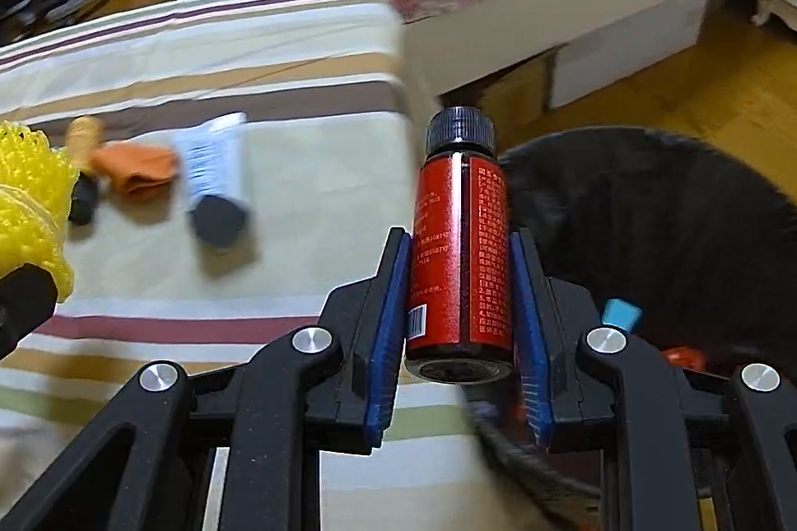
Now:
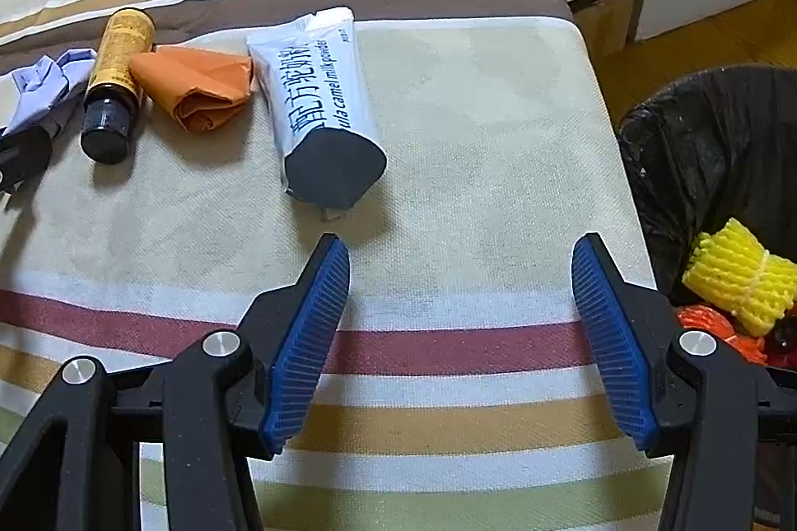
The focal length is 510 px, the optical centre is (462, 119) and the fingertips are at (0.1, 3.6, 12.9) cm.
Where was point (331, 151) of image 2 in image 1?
[212, 209]
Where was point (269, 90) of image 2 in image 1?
[183, 173]
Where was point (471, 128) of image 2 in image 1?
[316, 193]
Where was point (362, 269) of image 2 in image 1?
[237, 283]
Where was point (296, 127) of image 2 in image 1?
[192, 195]
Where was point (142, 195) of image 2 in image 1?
[104, 244]
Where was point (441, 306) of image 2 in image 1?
[283, 303]
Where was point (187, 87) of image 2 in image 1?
[130, 172]
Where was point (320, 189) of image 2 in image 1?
[210, 233]
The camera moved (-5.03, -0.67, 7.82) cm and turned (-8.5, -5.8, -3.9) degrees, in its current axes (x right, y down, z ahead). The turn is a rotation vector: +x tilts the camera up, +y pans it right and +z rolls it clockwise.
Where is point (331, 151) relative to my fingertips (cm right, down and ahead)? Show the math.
Match in image 1: (212, 209)
Lens distortion: too large to triangulate
Depth by eye ≈ 12.4 cm
Right of the camera = (x - centre x) * depth / focal length = (331 - 462) * 12.4 / 510 = -3.2 cm
Down from the camera = (y - centre y) * depth / focal length = (151 - 119) * 12.4 / 510 = 0.8 cm
Offset = (right, down, depth) - fingertips = (-3.2, 0.8, 12.4) - (0.1, 3.6, 12.9) = (-3.3, -2.8, -0.5) cm
Between the fingers? no
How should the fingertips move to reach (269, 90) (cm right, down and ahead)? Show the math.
Match in image 1: (183, 173)
Lens distortion: too large to triangulate
Depth by eye ≈ 14.8 cm
Right of the camera ≈ -5.9 cm
Down from the camera ≈ -0.9 cm
Offset = (right, down, depth) - fingertips = (-5.9, -0.9, 14.8) - (0.1, 3.6, 12.9) = (-6.0, -4.5, 1.9) cm
Between the fingers? no
